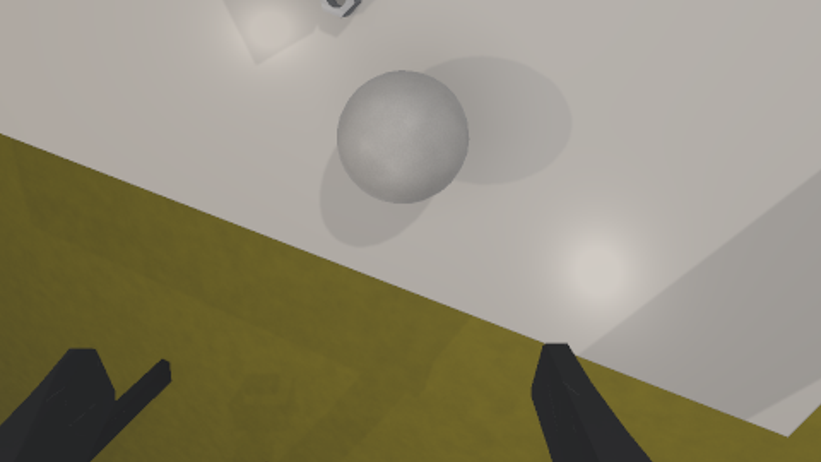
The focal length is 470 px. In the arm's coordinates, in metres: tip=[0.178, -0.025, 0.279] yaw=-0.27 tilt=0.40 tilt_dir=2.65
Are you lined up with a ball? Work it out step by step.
Ball: pixel (402, 137)
Going straight down, the gripper lands at: (483, 123)
Error right in the picture ≈ -0.024 m
Error up in the picture ≈ 0.008 m (measured parallel to the ground, though from here the point appears below the landing spot)
Picture right, in the arm's axes = (cos(yaw), sin(yaw)) = (cos(-0.27), sin(-0.27)) = (0.964, -0.267)
Picture up, in the arm's axes = (-sin(yaw), cos(yaw)) = (0.267, 0.964)
Move = error right × picture right + error up × picture up = -0.024 × (0.964, -0.267) + 0.008 × (0.267, 0.964) = (-0.021, 0.014) m
Target = tip + move = (0.178, -0.025) + (-0.021, 0.014) = (0.157, -0.011) m
Distance to move = √((-0.021)² + 0.014²) = 0.025 m
Lined up (within 0.02 m)? 0.025 ≥ 0.02, so no
